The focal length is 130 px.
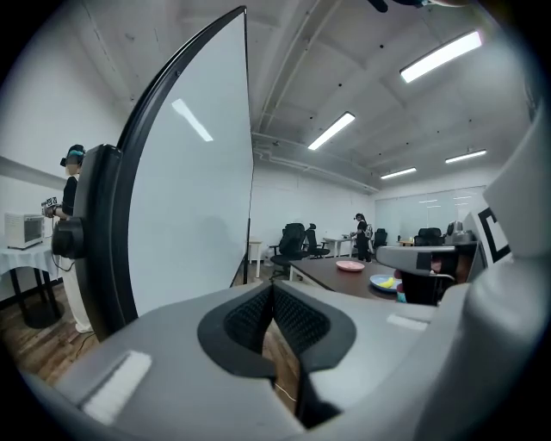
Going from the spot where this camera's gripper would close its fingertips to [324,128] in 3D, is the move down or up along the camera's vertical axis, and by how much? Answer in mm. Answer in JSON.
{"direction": "up", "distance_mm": 2491}

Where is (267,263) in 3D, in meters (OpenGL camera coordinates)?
(-0.168, -1.270, -3.489)

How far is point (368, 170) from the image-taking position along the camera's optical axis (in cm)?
382.9

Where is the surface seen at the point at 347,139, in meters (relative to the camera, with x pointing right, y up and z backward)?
(2.275, 2.387, -3.334)

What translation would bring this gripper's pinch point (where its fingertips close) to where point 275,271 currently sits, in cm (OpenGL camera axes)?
(3.0, -117.0, -268.5)

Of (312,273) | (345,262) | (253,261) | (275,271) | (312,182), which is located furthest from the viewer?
(312,182)

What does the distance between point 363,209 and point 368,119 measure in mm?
3674

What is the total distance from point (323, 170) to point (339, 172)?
50.08 inches

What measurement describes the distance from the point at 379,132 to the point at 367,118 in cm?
73.7

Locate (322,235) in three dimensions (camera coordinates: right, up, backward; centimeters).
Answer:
(166.6, -61.6, -423.4)

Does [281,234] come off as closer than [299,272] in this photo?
No

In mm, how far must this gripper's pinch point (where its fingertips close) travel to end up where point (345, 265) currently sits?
1233

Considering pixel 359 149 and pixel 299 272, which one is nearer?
pixel 299 272

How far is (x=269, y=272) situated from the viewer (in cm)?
290.6

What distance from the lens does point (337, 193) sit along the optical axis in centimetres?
450.2

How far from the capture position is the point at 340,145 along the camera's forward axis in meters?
3.68

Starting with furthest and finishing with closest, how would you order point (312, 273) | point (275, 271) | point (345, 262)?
point (275, 271), point (345, 262), point (312, 273)

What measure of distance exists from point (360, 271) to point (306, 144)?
402.8cm

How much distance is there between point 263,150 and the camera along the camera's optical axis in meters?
3.12

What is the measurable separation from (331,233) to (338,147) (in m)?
2.98

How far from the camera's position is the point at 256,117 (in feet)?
8.20

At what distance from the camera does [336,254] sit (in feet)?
12.95

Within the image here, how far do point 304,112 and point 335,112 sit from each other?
0.74 meters

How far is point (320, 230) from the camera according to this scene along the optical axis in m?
4.22

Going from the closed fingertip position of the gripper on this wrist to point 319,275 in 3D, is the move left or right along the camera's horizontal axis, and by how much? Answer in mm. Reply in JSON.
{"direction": "right", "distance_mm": 360}

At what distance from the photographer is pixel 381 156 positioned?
372.6 cm

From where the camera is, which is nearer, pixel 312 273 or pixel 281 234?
pixel 312 273
